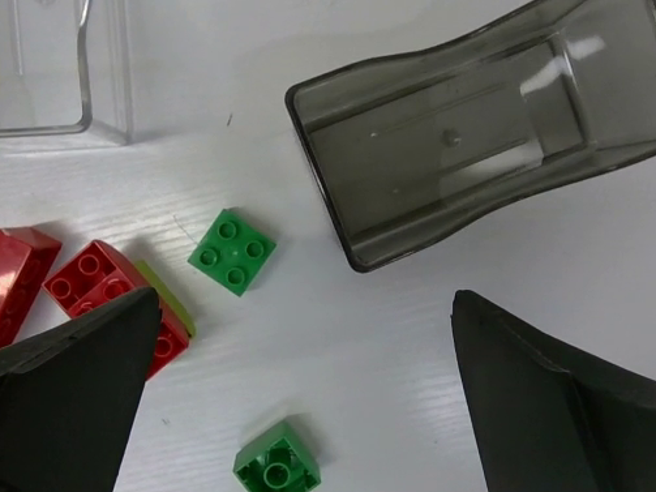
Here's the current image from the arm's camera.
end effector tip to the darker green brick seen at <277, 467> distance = 14.9 centimetres
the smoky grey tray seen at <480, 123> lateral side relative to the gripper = right
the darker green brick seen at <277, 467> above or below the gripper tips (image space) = below
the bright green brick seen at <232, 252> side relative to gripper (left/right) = left
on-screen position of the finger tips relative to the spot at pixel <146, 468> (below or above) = above
